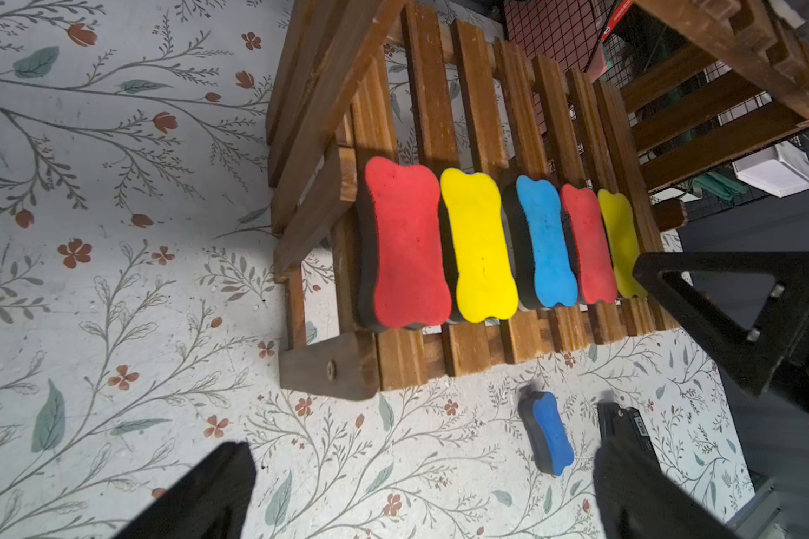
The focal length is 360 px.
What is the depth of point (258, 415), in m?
0.254
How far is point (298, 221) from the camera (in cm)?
20.7
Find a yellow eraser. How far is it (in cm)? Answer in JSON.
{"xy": [485, 291], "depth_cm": 16.9}
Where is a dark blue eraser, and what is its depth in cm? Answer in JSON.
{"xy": [539, 407], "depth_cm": 35.5}
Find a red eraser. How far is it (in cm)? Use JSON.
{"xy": [597, 281], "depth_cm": 21.2}
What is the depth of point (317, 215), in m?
0.176
